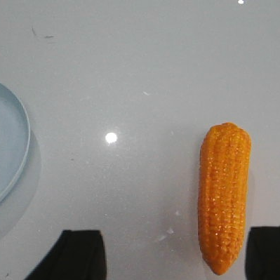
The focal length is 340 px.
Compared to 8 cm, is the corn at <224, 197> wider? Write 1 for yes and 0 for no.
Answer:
0
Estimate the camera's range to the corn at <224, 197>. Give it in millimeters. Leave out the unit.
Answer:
288
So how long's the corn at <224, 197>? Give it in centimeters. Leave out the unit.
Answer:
13.7
